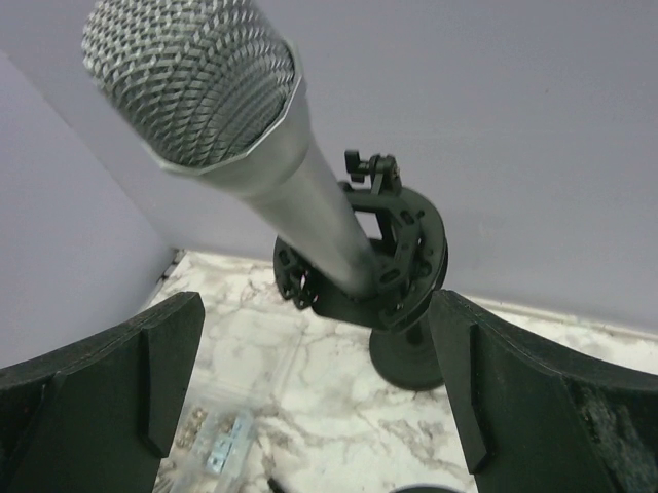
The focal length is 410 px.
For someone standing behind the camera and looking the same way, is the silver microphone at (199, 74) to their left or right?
left
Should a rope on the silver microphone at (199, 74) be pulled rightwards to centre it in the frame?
yes
